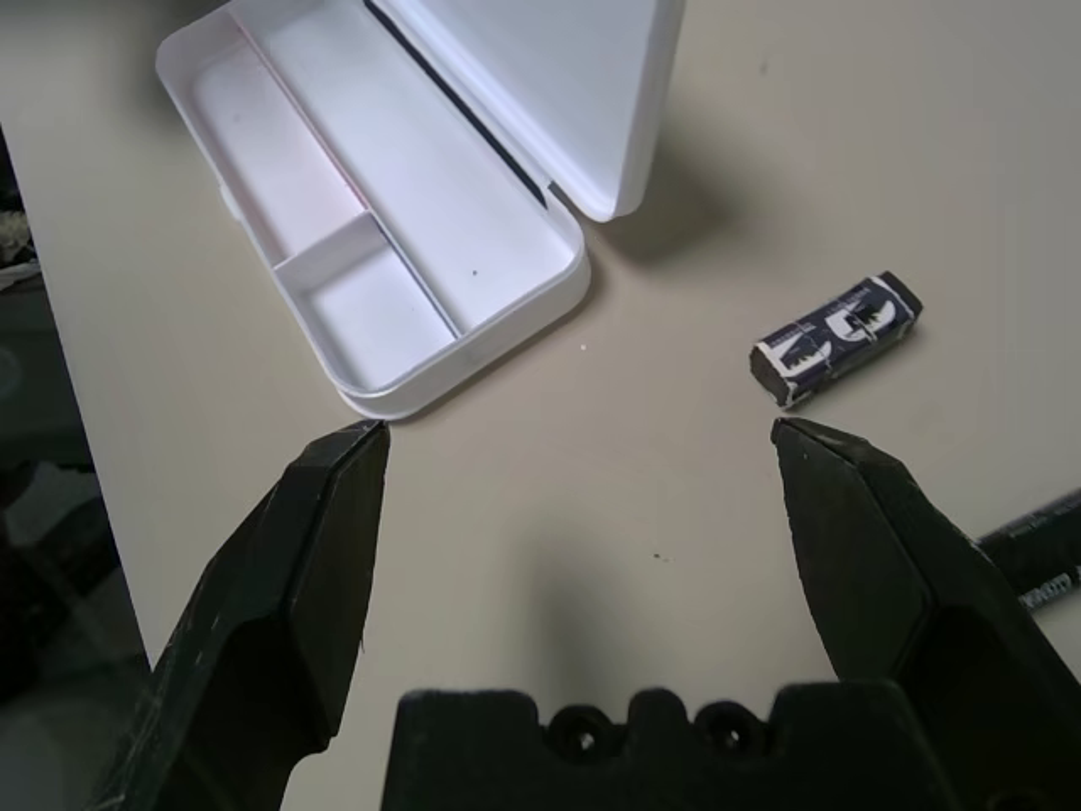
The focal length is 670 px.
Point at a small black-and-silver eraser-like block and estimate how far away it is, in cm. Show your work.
Location: (836, 340)
Opposite edges: (760, 384), (909, 291)
Apparent size = sqrt((909 - 760)**2 + (384 - 291)**2) = 176 px
Real size ~ 4.6 cm
Distance from the camera = focal length * real size / apparent size = 670 * 4.6 / 176 = 17.5 cm
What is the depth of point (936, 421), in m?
0.167
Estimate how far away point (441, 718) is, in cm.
6.1
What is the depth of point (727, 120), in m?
0.221
